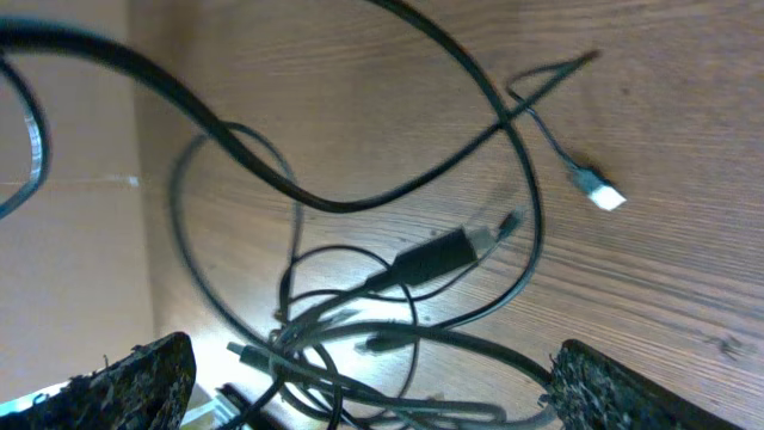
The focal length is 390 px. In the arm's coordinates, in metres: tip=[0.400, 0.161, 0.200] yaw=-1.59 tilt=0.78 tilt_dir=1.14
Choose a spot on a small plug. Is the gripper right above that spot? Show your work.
Small plug: at (590, 180)
Going straight down, the gripper lands at: (597, 235)
Offset right in the image ≈ -0.007 m
Offset up in the image ≈ 0.035 m
Image right, in the arm's axes = (cos(yaw), sin(yaw)) = (cos(-1.59), sin(-1.59)) = (-0.019, -1.000)
Image up, in the arm's axes = (-sin(yaw), cos(yaw)) = (1.000, -0.019)
Move = offset right × image right + offset up × image up = -0.007 × (-0.019, -1.000) + 0.035 × (1.000, -0.019) = (0.035, 0.006) m
Target = tip + move = (0.400, 0.161) + (0.035, 0.006) = (0.435, 0.167) m
Length of the move = √(0.035² + 0.006²) = 0.036 m
Lined up (within 0.02 m)? 0.036 ≥ 0.02, so no
